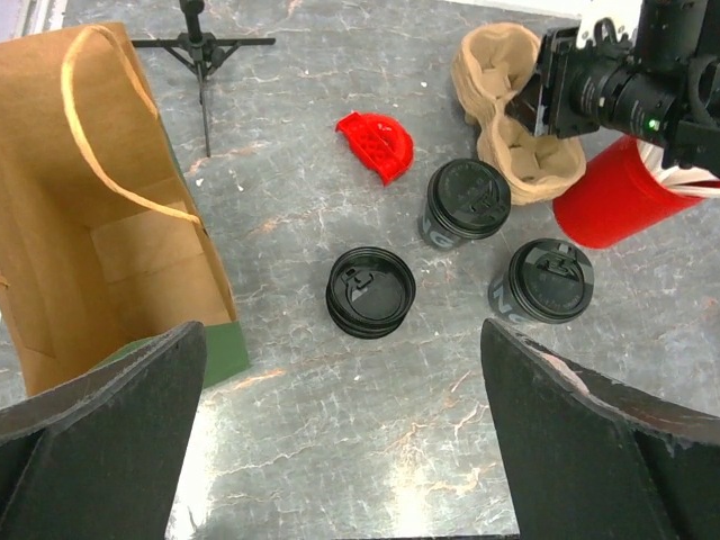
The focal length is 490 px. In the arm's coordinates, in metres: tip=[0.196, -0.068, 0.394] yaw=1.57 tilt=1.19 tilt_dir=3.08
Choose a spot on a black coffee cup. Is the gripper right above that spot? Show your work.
Black coffee cup: pixel (467, 191)
Where the gripper would land: (287, 398)
Offset right in the image ≈ 0.174 m
Offset up in the image ≈ 0.202 m
Image right, in the arm's axes = (cos(yaw), sin(yaw)) = (cos(1.57), sin(1.57)) = (0.001, 1.000)
Image up, in the arm's axes = (-sin(yaw), cos(yaw)) = (-1.000, 0.001)
Move = offset right × image right + offset up × image up = 0.174 × (0.001, 1.000) + 0.202 × (-1.000, 0.001) = (-0.202, 0.174) m
Target = tip + move = (0.196, -0.068) + (-0.202, 0.174) = (-0.006, 0.106) m
Length of the move = √((-0.202)² + 0.174²) = 0.267 m
Lined up (within 0.02 m)? 0.267 ≥ 0.02, so no
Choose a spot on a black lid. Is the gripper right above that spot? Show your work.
Black lid: pixel (370, 287)
Where the gripper would land: (287, 398)
Offset right in the image ≈ 0.084 m
Offset up in the image ≈ 0.114 m
Image right, in the arm's axes = (cos(yaw), sin(yaw)) = (cos(1.57), sin(1.57)) = (0.001, 1.000)
Image up, in the arm's axes = (-sin(yaw), cos(yaw)) = (-1.000, 0.001)
Move = offset right × image right + offset up × image up = 0.084 × (0.001, 1.000) + 0.114 × (-1.000, 0.001) = (-0.114, 0.084) m
Target = tip + move = (0.196, -0.068) + (-0.114, 0.084) = (0.082, 0.016) m
Length of the move = √((-0.114)² + 0.084²) = 0.142 m
Lined up (within 0.02 m)? 0.142 ≥ 0.02, so no
